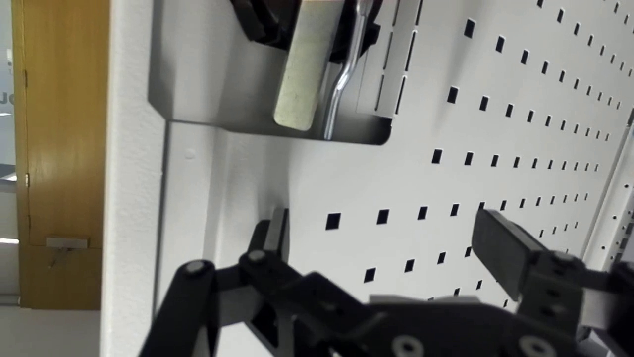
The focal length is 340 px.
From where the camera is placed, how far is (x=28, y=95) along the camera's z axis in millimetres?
2149

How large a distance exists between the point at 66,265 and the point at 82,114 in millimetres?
1055

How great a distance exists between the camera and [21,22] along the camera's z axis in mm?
2081

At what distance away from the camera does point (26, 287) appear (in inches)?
92.77

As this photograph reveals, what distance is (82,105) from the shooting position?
7.208 ft

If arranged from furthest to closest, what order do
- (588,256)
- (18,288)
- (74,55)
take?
1. (18,288)
2. (74,55)
3. (588,256)

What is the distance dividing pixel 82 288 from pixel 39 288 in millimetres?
278

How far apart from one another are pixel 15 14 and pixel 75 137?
790 mm

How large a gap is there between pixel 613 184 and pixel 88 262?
9.250 ft

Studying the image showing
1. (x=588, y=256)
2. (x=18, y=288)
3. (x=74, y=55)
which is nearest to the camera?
(x=588, y=256)

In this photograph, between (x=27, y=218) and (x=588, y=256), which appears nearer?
(x=588, y=256)

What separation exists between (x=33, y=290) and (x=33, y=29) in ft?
5.697

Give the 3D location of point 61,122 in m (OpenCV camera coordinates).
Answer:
(-1.624, -0.362, 2.196)

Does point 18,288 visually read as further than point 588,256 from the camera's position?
Yes

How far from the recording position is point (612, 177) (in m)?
0.482

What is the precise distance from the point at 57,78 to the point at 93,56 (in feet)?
0.877

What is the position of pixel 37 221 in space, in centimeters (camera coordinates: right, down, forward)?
(-184.3, 29.1, 228.2)

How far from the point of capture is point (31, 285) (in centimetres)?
235.8

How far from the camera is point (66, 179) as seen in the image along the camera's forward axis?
2258 mm

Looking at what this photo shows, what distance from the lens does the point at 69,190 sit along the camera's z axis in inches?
89.46

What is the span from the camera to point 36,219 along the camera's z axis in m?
2.280

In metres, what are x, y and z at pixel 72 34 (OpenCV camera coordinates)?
(-1.503, -0.900, 2.125)
